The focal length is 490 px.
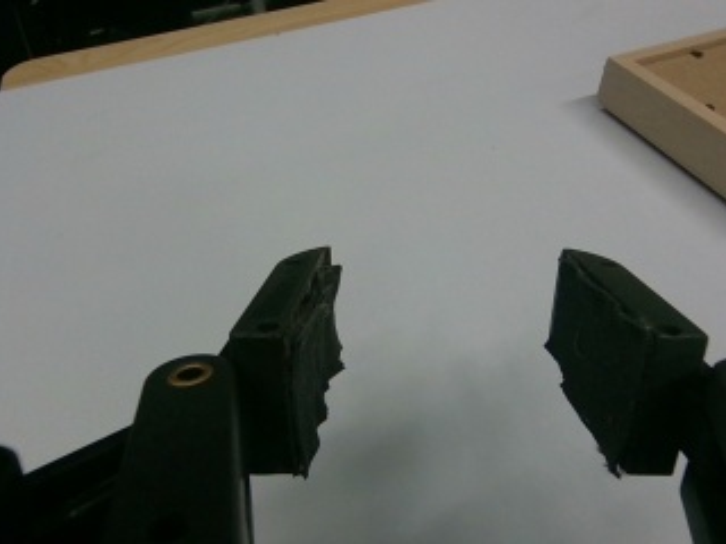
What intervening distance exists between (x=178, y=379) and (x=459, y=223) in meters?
0.169

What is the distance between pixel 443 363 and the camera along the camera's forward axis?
17.5 centimetres

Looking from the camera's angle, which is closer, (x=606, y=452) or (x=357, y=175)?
(x=606, y=452)

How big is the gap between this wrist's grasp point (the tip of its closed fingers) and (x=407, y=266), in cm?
9.5

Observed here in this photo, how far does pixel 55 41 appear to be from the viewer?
1.354 metres

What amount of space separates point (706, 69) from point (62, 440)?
1.088 ft

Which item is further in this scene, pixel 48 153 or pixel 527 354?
pixel 48 153

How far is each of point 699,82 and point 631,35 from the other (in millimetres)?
119

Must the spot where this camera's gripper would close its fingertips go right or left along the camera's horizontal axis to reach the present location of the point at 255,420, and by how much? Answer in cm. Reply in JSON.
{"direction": "left", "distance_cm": 3.5}

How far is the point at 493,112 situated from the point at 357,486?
0.218 m

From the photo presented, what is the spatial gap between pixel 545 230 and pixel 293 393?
0.169 meters

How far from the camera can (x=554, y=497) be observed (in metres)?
0.142

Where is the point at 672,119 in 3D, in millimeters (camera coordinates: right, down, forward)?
(148, -73, 223)

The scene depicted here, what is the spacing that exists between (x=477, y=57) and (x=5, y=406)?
0.311 m

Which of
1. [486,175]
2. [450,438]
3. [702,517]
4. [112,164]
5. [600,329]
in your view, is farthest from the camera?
[112,164]

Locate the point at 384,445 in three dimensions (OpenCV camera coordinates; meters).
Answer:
(0.007, 0.056, 0.158)

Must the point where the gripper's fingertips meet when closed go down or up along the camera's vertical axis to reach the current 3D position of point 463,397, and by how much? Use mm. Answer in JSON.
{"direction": "down", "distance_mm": 35}

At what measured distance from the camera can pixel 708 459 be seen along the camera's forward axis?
6.4 centimetres

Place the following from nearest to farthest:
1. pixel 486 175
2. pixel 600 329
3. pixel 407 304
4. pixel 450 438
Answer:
pixel 600 329 → pixel 450 438 → pixel 407 304 → pixel 486 175

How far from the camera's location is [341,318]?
0.193 metres

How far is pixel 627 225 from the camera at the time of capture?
0.694 ft

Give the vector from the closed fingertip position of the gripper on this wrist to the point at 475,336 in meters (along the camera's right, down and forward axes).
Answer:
(0.024, 0.017, 0.069)

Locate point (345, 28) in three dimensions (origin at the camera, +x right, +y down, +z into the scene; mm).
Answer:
(-12, -181, 367)

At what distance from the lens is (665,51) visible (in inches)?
9.86

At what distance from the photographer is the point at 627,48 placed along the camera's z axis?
12.48 inches

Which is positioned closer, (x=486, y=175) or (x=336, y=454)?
(x=336, y=454)

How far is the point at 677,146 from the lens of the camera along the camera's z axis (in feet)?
0.741
